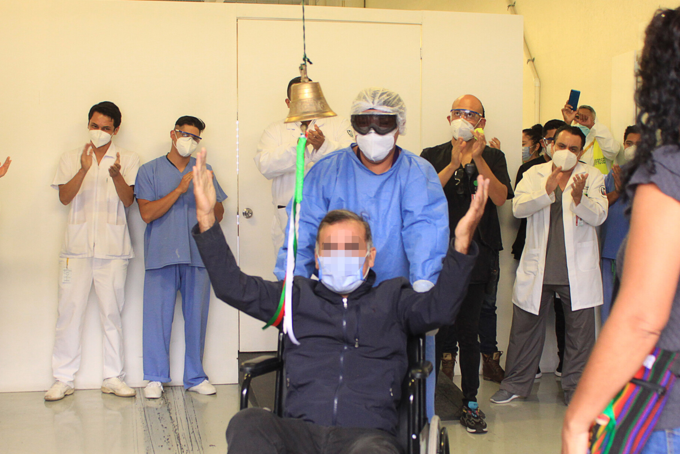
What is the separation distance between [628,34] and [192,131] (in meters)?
3.44

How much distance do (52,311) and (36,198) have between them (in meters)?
0.69

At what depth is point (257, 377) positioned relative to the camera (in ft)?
14.4

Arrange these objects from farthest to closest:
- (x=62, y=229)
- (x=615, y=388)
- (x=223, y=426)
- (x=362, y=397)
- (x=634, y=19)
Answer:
(x=634, y=19)
(x=62, y=229)
(x=223, y=426)
(x=362, y=397)
(x=615, y=388)

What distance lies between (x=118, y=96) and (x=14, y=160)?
0.73 metres

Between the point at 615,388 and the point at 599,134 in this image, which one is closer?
the point at 615,388

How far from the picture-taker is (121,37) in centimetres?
455

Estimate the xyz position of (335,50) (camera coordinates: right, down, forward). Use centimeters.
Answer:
(-3, -113, 470)

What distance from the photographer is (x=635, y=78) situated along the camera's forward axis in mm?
1282

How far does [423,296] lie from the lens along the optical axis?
2160 millimetres

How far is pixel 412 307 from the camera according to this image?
2186mm

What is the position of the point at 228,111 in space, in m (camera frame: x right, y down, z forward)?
(-0.70, -0.73, 4.62)

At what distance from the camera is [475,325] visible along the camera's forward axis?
12.5 ft

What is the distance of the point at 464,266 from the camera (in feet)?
6.46

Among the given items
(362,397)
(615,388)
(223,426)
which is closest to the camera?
(615,388)

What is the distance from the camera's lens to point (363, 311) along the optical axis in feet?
7.32

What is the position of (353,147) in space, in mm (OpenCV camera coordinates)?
(49, -289, 2670)

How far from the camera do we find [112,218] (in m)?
4.31

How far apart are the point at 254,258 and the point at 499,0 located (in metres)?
4.65

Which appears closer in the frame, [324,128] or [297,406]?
[297,406]

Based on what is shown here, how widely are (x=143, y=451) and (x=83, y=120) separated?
2155mm

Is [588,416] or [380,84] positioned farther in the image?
[380,84]

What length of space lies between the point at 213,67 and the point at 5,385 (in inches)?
91.7
